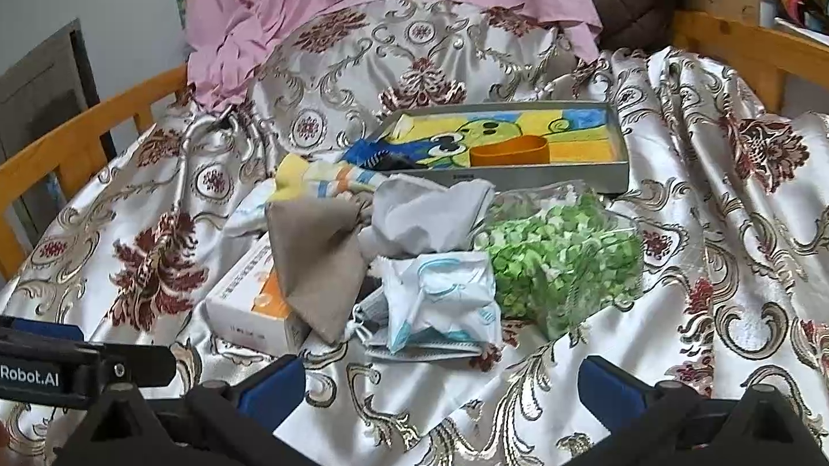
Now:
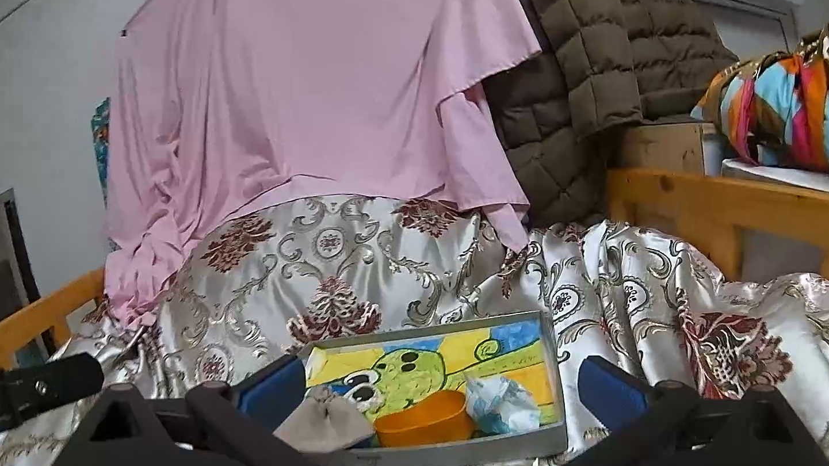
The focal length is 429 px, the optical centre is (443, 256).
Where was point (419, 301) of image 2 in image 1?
[501, 84]
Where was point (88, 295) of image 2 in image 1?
[170, 88]
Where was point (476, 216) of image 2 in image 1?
[554, 28]
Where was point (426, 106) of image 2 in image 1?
out of view
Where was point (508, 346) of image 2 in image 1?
[578, 125]
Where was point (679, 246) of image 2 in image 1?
[730, 72]
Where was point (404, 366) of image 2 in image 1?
[486, 131]
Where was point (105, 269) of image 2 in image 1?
[188, 65]
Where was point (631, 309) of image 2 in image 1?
[686, 105]
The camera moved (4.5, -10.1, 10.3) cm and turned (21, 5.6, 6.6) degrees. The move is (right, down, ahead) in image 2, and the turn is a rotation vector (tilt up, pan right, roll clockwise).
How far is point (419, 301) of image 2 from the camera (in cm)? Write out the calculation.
In image 1: (501, 84)
Lens distortion: too large to triangulate
Depth by eye ~ 65.7 cm
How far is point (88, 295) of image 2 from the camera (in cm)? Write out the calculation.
In image 1: (170, 88)
Lens distortion: too large to triangulate
Depth by eye ~ 69.2 cm
